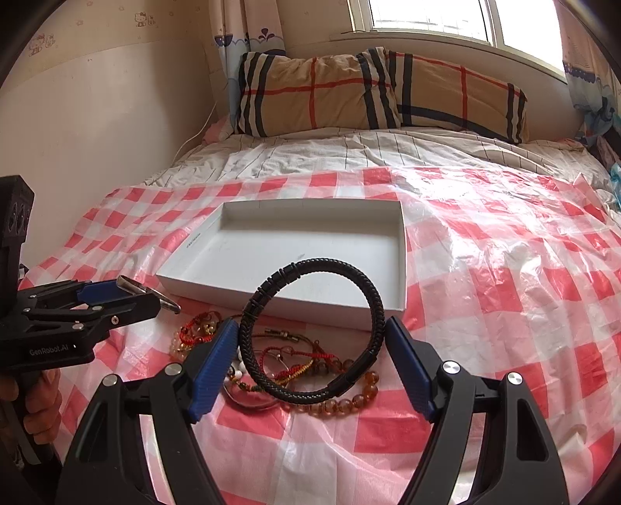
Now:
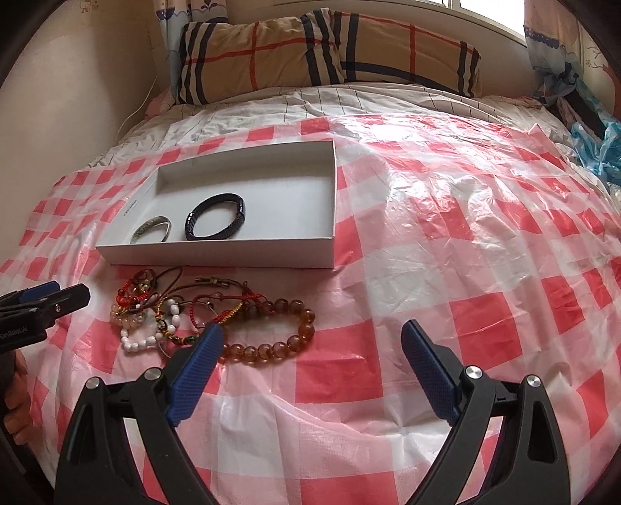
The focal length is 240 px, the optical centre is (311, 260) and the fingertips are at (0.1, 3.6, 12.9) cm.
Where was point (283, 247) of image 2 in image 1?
[355, 313]
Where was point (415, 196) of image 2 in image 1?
[475, 267]
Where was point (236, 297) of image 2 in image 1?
[306, 353]
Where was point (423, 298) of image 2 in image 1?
[474, 368]
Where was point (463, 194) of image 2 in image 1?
[516, 264]
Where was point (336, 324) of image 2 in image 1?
[397, 387]
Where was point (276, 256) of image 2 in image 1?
[349, 320]
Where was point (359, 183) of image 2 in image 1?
[424, 248]
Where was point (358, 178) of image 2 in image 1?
[422, 243]
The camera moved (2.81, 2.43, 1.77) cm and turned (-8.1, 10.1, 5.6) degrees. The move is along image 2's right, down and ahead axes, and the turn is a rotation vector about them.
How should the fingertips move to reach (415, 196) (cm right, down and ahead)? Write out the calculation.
Match in image 1: (475, 267)
Lens distortion: too large to triangulate
Estimated depth ≈ 21.6 cm
Right of the camera ≈ 10.3 cm
Down from the camera ≈ -6.4 cm
From the fingertips = (right, down, depth) - fingertips = (10.3, -6.4, 21.6) - (0.1, 3.6, 12.9) = (10.2, -10.0, 8.7) cm
Between the fingers? no
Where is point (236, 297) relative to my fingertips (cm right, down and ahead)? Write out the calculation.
Match in image 1: (306, 353)
Lens distortion: too large to triangulate
Estimated depth ≈ 18.0 cm
Right of the camera ≈ -6.0 cm
Down from the camera ≈ 2.9 cm
From the fingertips = (right, down, depth) - fingertips = (-6.0, 2.9, 18.0) - (0.1, 3.6, 12.9) = (-6.1, -0.7, 5.1) cm
Between the fingers? no
